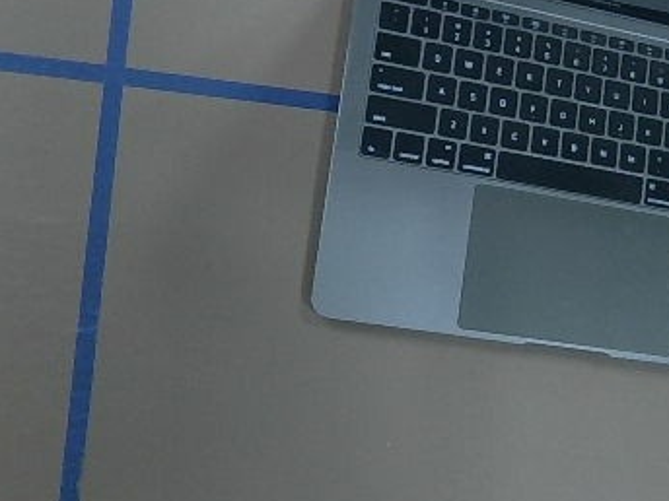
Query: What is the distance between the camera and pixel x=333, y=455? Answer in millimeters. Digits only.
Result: 503
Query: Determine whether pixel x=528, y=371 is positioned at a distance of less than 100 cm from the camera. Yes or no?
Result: Yes.
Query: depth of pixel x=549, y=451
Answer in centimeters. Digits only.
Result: 52.2
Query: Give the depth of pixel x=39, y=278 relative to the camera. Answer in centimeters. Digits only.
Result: 48.6
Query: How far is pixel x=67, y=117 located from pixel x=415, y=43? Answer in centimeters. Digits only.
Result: 19.6
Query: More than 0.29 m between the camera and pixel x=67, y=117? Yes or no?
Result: Yes.
